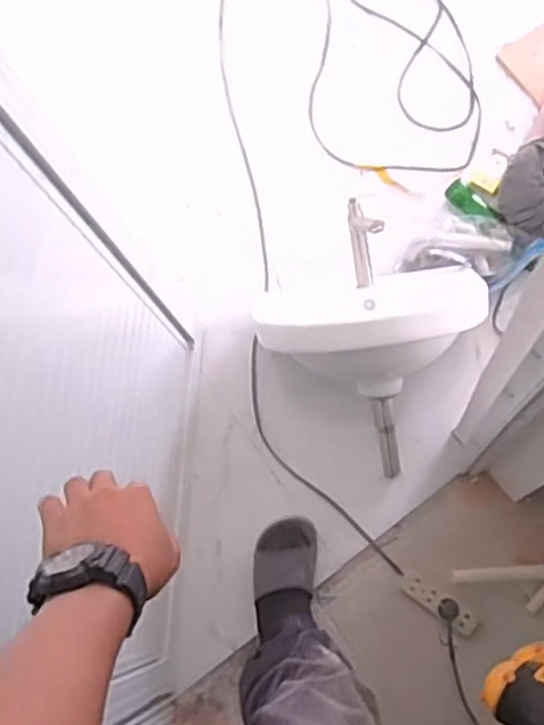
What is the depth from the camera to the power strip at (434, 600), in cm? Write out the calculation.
Opposite edges: (402, 576), (476, 630)
Physical size parallel to the image plane ~ 15.9 cm
Size in the image = sqrt((476 - 402)**2 + (630 - 576)**2) = 92 px
Focal length ~ 750 px
Depth = focal length * physical size / size in the image = 750 * 15.9 / 92 = 129.6 cm
